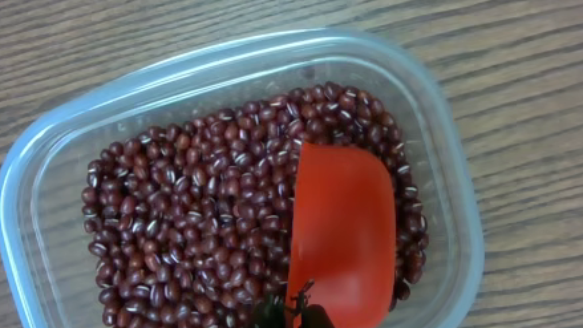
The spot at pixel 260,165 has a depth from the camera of 17 centimetres.
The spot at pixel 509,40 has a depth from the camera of 21 centimetres.
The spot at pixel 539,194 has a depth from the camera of 21 centimetres.
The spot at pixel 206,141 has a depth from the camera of 18 centimetres.
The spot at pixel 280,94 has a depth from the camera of 17 centimetres.
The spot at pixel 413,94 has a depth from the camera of 14 centimetres.
